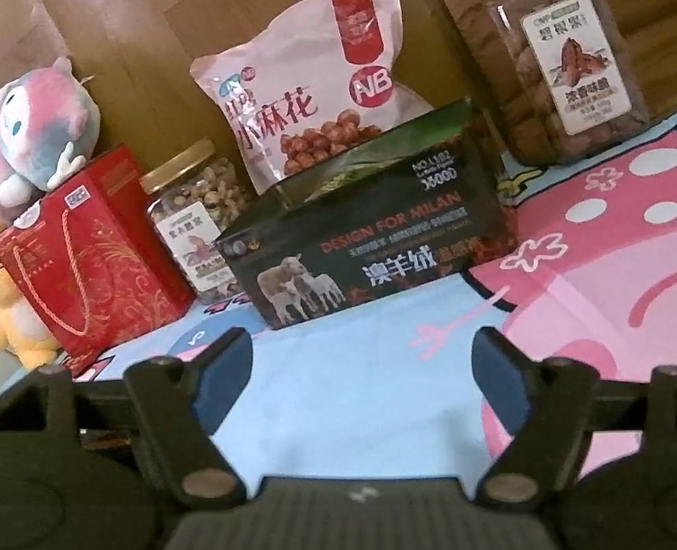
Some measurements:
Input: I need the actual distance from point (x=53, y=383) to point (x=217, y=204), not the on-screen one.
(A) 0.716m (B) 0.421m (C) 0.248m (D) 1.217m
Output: B
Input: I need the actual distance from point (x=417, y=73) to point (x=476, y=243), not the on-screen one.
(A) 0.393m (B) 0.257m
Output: B
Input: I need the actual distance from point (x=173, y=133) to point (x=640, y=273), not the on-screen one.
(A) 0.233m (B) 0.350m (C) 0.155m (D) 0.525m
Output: D
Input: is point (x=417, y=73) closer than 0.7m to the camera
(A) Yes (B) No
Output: A
